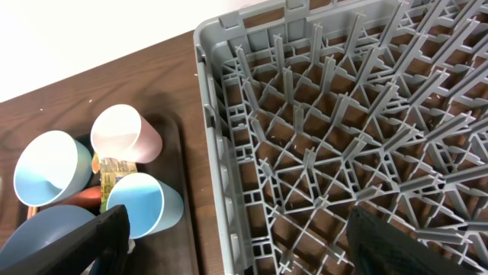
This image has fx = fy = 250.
(1) Need depth of the grey rack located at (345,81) from the camera.
[A] 36.8cm
[B] 24.0cm
Solution: [A] 36.8cm
(2) Need depth of the pink cup from the camera.
[A] 101.1cm
[B] 38.1cm
[C] 62.1cm
Solution: [B] 38.1cm
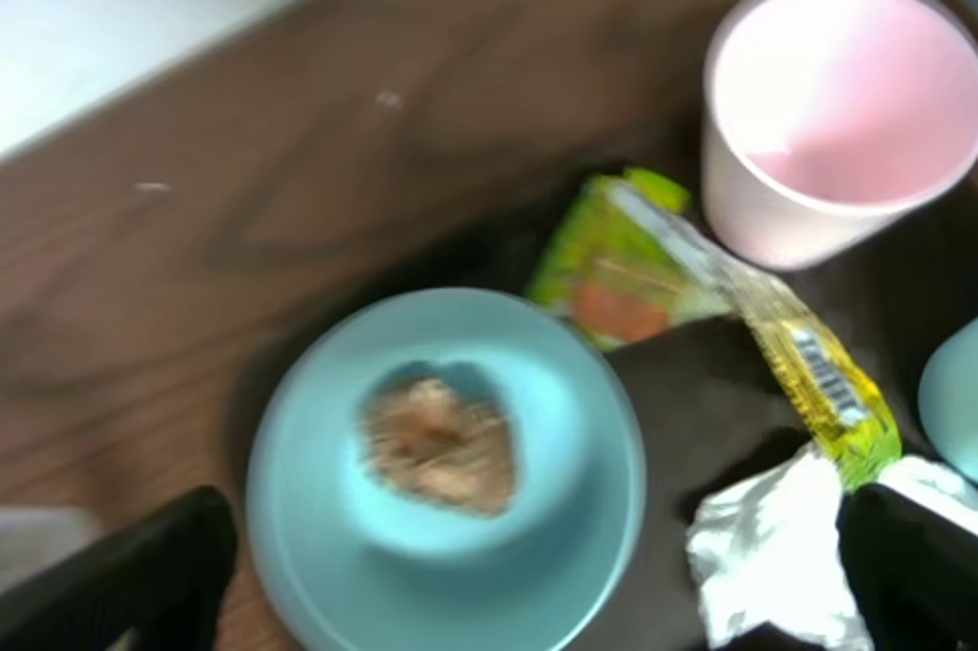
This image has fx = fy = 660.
(3) Need depth of the small light-blue bowl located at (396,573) from the camera.
[A] 22.1cm
[B] 10.4cm
[C] 32.3cm
[D] 15.1cm
Solution: [A] 22.1cm
(4) Need depth of the white tissue from the camera.
[A] 11.3cm
[B] 21.3cm
[C] 40.1cm
Solution: [B] 21.3cm
